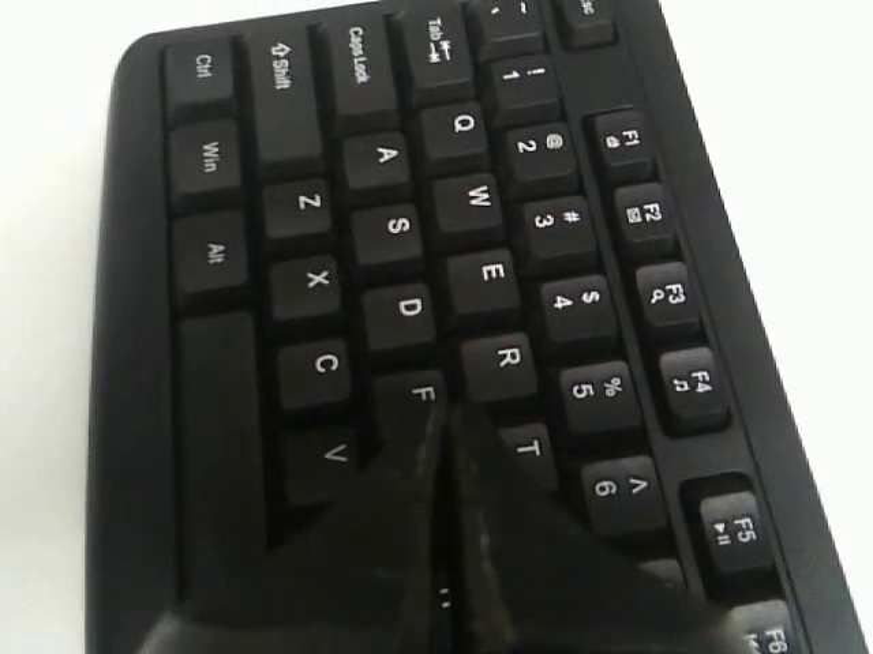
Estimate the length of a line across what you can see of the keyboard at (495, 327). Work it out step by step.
True size ≈ 14.6 cm
Edges: (96, 327), (761, 327)
Size in pixels = 761 − 96 = 665 px
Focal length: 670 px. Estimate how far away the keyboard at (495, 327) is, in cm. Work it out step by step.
Distance = focal length × true size ÷ size in pixels = 670 × 14.6 ÷ 665 = 14.7 cm
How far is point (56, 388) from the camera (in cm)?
15.6
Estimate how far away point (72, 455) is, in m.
0.152
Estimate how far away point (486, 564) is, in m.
0.066
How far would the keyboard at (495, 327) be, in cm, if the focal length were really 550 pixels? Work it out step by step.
Distance = focal length × true size ÷ size in pixels = 550 × 14.6 ÷ 665 = 12.1 cm
